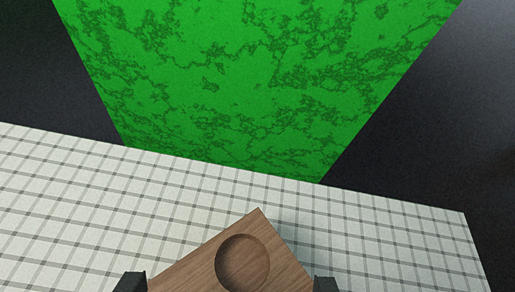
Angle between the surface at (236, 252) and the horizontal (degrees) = 0
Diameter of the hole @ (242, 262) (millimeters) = 46
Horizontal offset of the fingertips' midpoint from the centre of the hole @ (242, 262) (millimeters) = 27
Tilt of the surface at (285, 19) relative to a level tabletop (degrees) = 90
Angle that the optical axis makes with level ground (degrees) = 55
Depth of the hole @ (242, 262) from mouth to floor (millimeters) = 14
